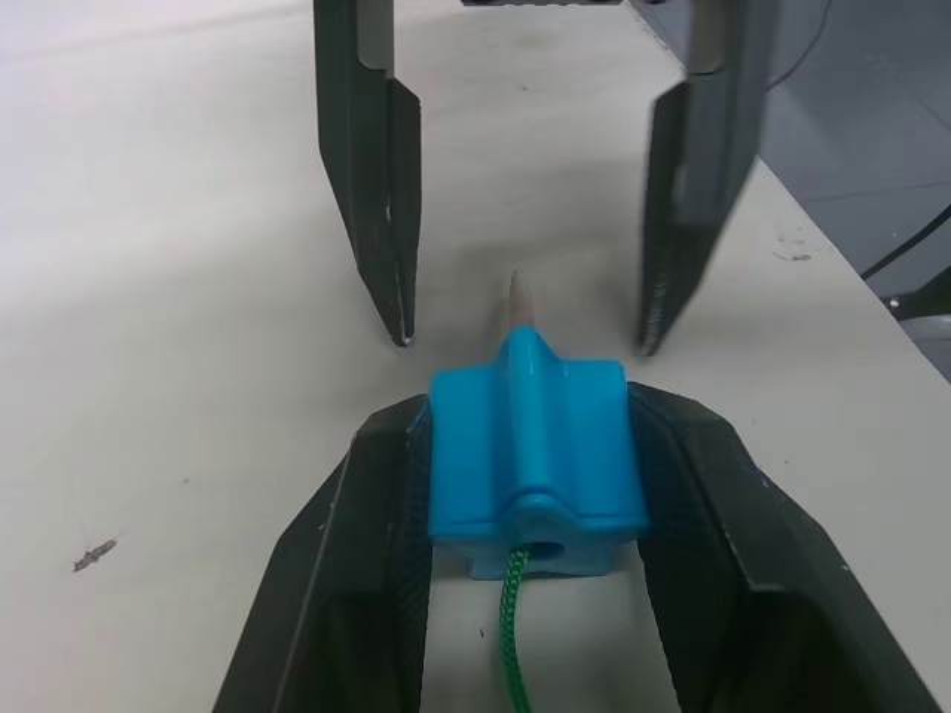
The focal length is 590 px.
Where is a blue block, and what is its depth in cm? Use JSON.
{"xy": [535, 453], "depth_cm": 7.6}
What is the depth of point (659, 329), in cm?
11.1
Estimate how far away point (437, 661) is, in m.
0.09
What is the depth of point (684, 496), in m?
0.07
